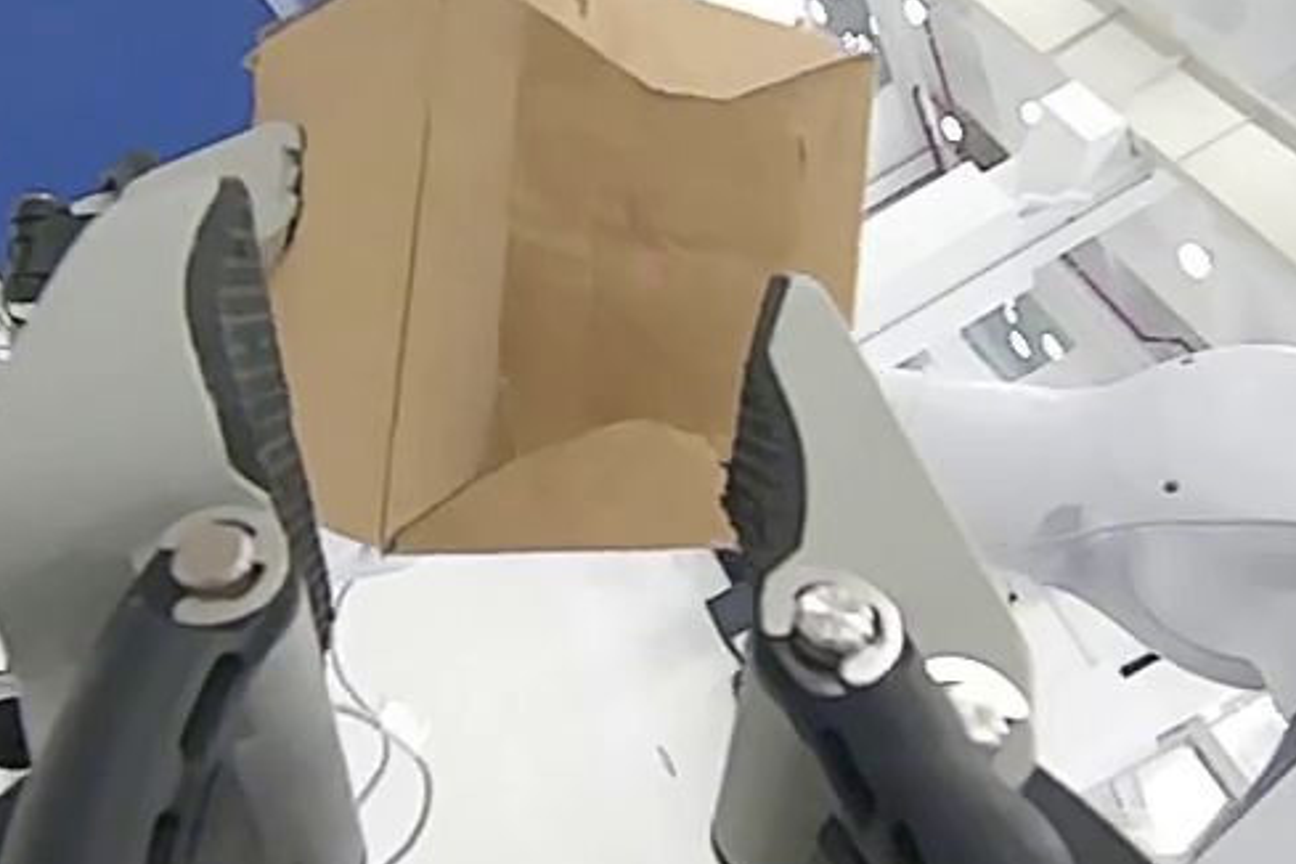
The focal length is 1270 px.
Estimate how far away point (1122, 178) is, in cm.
572.0
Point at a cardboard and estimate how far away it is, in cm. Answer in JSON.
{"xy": [565, 176], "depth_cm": 16.4}
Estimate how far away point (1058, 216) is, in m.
5.798
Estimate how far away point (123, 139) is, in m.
1.157
